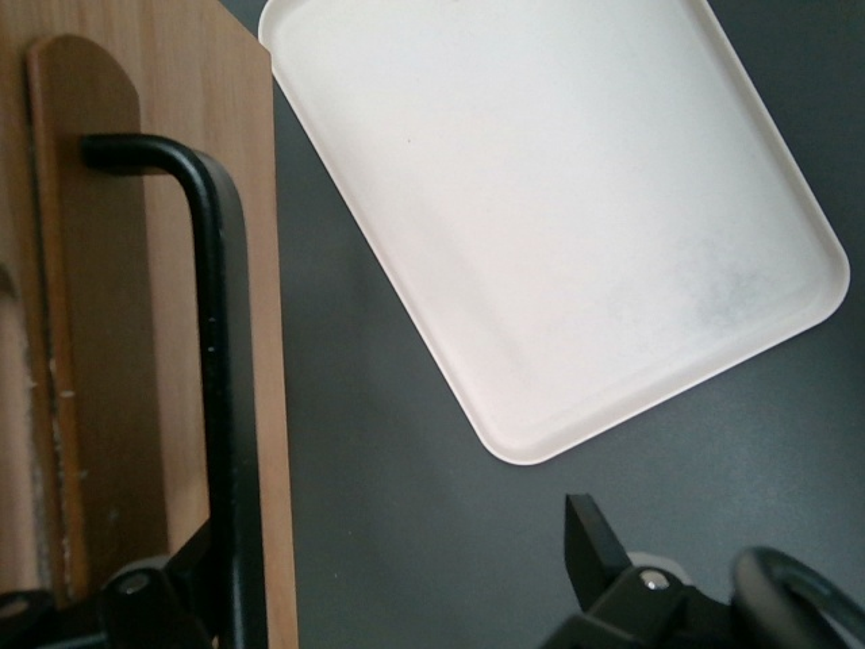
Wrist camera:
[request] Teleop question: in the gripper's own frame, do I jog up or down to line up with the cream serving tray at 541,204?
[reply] Up
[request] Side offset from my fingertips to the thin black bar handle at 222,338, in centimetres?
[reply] Left: 3.8 cm
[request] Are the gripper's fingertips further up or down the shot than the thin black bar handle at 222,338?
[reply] Down
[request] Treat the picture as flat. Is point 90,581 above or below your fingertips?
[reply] Below
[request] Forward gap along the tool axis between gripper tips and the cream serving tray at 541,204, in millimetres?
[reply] 221 mm
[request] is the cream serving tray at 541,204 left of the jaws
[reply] No
